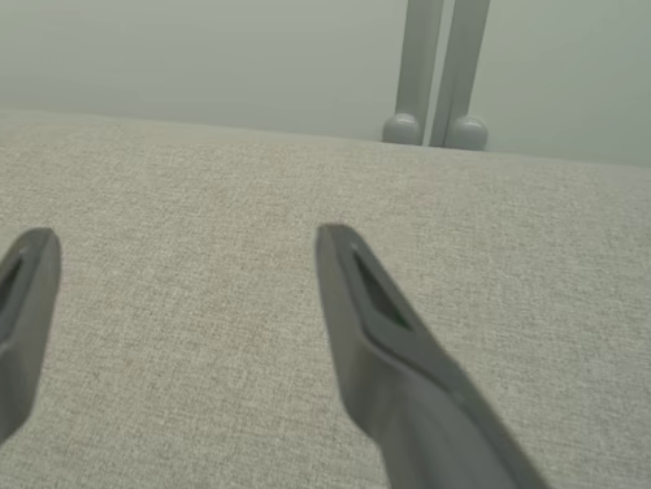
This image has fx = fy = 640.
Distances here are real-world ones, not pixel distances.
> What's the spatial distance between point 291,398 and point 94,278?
Around 11.5 centimetres.
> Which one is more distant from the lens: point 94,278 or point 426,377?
Point 94,278.
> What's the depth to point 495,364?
Around 28.5 centimetres.
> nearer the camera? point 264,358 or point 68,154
Point 264,358.
